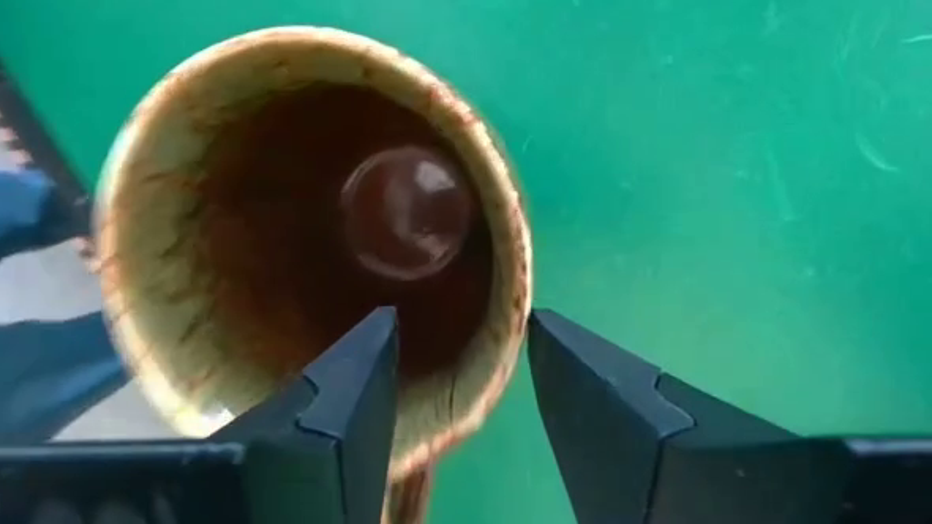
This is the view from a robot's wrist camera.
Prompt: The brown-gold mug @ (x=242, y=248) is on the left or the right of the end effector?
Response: left

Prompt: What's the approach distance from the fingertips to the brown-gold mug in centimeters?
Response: 4.2

